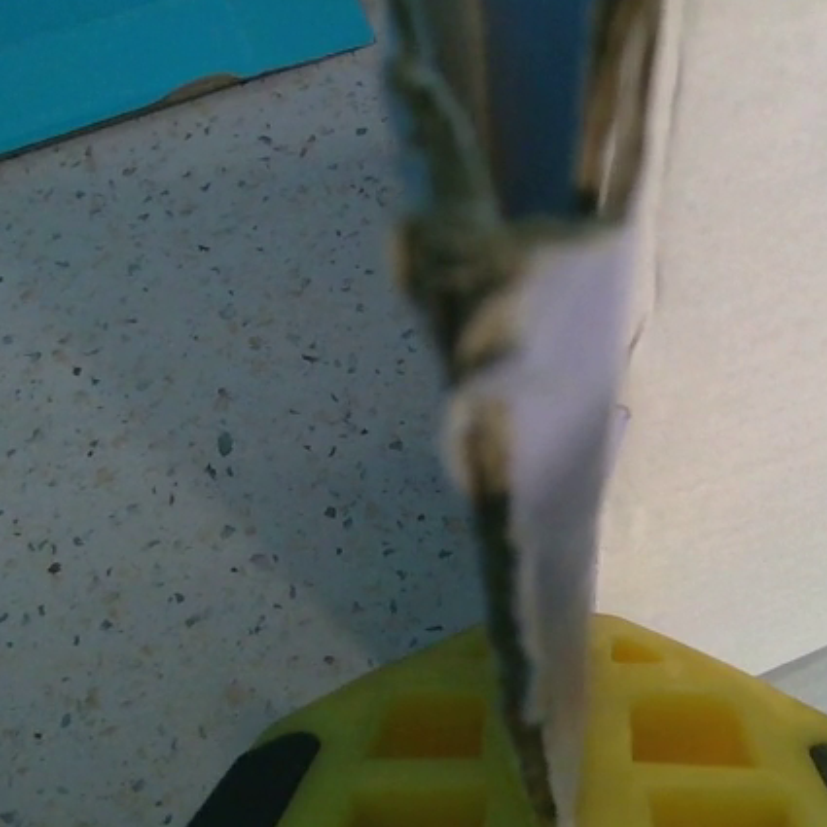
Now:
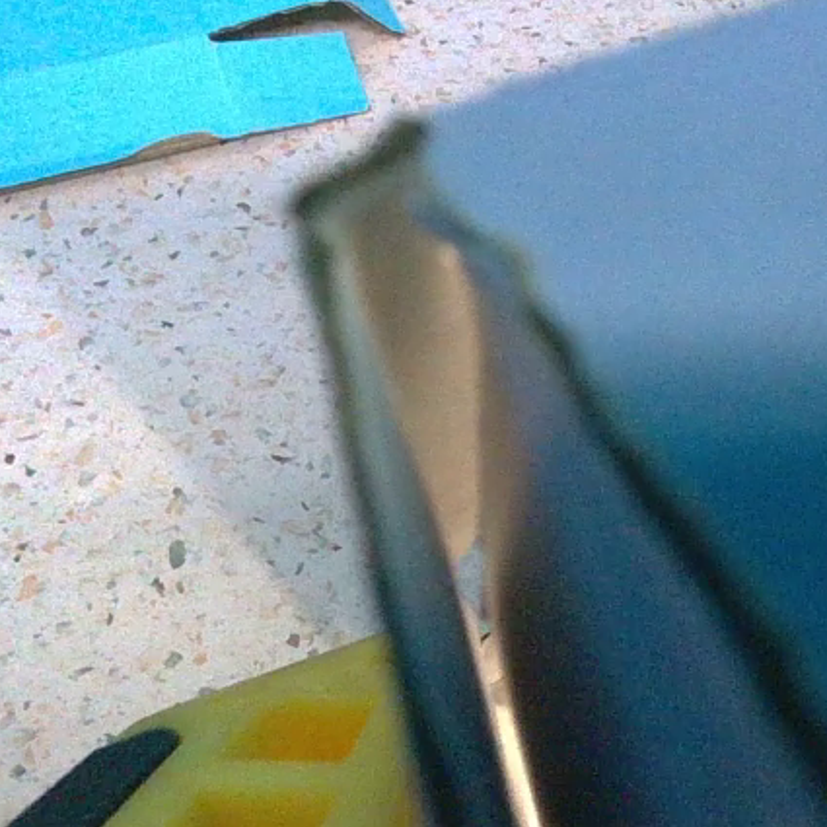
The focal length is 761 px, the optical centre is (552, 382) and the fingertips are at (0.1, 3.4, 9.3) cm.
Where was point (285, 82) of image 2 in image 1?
[294, 21]
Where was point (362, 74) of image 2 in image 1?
[367, 9]
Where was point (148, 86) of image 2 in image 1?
[166, 35]
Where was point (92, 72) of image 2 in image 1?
[111, 28]
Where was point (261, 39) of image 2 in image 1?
out of view
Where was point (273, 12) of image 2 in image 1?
out of view
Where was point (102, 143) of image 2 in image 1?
[131, 91]
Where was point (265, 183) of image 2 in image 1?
[283, 117]
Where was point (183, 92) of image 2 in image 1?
[200, 38]
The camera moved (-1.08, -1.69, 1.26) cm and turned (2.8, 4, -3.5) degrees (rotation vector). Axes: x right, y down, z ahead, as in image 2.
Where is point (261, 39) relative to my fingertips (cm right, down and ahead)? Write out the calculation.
Match in image 1: out of view, so can't triangulate
Estimated depth ≈ 19.4 cm
Right of the camera = (x - centre x) · depth / focal length = (261 - 552) · 19.4 / 761 = -7.4 cm
Down from the camera = (y - centre y) · depth / focal length = (39 - 382) · 19.4 / 761 = -8.7 cm
From the fingertips = (right, down, depth) - fingertips = (-7.4, -8.7, 19.4) - (0.1, 3.4, 9.3) = (-7.5, -12.1, 10.1) cm
Between the fingers? no
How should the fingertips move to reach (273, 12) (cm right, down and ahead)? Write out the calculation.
Match in image 1: out of view, so can't triangulate
Estimated depth ≈ 19.3 cm
Right of the camera ≈ -7.2 cm
Down from the camera ≈ -9.5 cm
From the fingertips = (right, down, depth) - fingertips = (-7.2, -9.5, 19.3) - (0.1, 3.4, 9.3) = (-7.3, -12.9, 10.0) cm
Between the fingers? no
